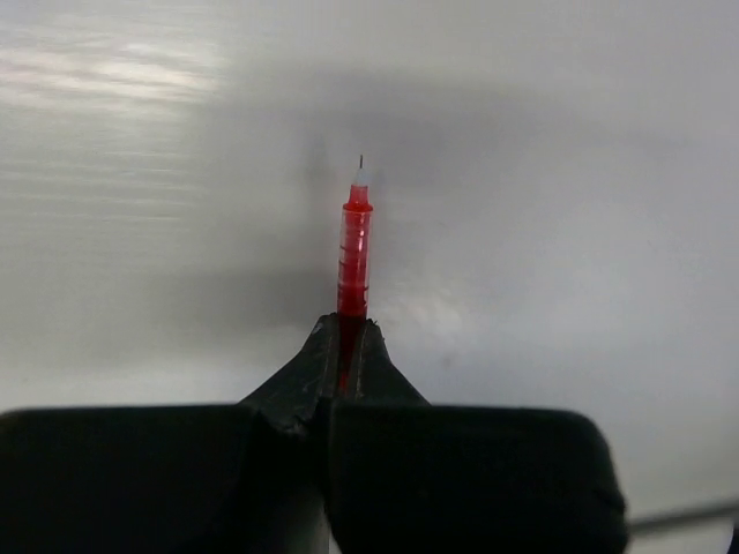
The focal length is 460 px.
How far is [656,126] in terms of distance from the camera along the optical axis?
0.178 m

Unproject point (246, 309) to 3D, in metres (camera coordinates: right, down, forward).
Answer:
(-0.042, 0.010, 0.156)

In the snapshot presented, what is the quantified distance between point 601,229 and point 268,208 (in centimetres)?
13.4

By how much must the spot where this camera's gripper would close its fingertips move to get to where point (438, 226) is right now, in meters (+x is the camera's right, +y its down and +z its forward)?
(0.031, -0.036, 0.017)

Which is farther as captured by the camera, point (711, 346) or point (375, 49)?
point (711, 346)

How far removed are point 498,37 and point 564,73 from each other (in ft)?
0.096

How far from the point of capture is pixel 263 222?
0.149 meters

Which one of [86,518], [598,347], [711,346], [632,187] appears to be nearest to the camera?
[86,518]

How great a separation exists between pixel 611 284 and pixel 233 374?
16.1 cm

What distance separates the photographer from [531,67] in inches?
6.18

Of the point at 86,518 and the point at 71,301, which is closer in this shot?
the point at 86,518

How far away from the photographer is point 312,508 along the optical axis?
2.58 inches

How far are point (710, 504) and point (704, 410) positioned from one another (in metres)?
0.075

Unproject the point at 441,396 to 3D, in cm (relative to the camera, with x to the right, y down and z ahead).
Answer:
(3.0, 4.8, 19.0)

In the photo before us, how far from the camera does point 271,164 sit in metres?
0.144

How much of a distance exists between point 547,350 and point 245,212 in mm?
139

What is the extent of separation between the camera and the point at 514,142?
164mm

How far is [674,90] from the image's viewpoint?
175mm

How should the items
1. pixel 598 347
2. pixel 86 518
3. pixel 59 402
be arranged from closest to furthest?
pixel 86 518
pixel 59 402
pixel 598 347

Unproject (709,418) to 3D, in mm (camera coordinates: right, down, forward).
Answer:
(185, 75, 243)

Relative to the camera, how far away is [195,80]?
0.131 metres

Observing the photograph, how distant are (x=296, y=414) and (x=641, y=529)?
0.275 metres

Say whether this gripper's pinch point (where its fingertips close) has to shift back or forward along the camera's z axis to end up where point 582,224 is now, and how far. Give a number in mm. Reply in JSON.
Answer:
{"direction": "forward", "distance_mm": 33}

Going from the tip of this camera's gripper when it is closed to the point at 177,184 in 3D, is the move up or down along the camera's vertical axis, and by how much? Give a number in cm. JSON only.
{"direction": "up", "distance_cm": 4.6}

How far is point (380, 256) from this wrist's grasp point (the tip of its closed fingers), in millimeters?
31

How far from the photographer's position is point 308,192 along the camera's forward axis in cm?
15.0

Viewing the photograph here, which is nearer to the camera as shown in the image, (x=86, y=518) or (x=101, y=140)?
(x=86, y=518)
